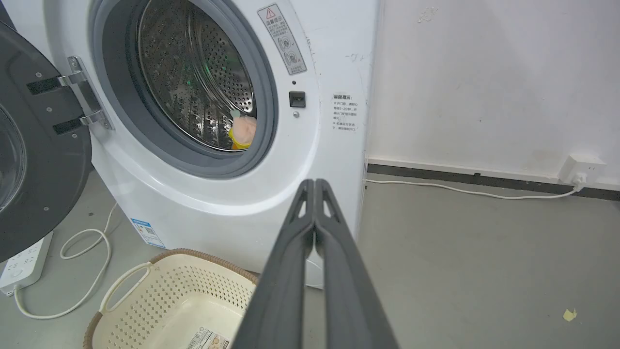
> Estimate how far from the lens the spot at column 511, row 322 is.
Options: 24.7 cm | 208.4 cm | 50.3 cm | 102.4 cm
50.3 cm
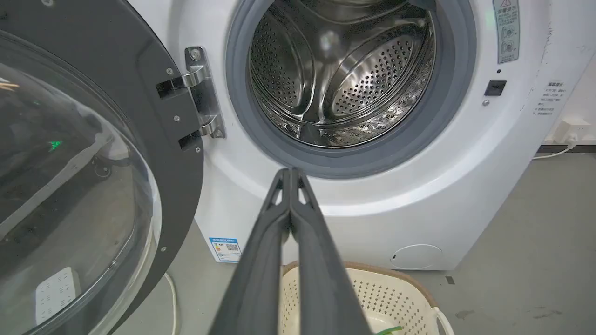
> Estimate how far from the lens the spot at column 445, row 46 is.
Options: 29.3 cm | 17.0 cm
29.3 cm
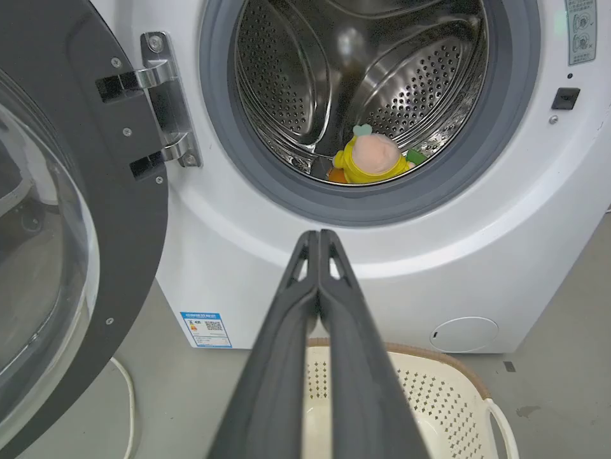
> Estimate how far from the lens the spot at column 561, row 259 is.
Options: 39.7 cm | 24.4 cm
39.7 cm
